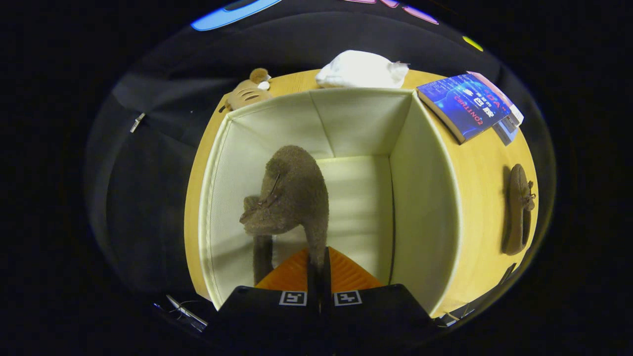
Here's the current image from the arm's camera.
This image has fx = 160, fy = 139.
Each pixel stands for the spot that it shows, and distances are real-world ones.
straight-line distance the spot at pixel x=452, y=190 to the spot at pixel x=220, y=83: 76 cm
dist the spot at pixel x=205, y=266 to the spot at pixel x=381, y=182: 27 cm
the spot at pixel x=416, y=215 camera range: 14 cm
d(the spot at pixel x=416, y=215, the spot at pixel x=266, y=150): 20 cm
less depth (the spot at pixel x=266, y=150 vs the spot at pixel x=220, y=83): the spot at pixel x=266, y=150
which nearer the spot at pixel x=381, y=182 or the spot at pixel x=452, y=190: the spot at pixel x=452, y=190
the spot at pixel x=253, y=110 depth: 14 cm
